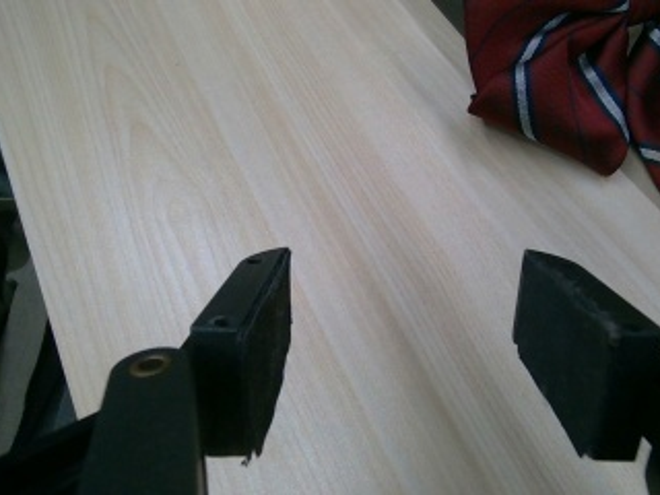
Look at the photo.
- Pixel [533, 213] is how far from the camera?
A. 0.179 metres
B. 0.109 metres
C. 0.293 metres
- A
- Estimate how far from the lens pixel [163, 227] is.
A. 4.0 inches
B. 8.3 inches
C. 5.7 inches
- B
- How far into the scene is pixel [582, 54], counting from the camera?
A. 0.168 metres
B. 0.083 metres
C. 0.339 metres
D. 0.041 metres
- A
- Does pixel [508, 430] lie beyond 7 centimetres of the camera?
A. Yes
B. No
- A
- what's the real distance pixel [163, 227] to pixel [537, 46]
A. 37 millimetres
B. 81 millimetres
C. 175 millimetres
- C
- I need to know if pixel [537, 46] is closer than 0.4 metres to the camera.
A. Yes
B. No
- A
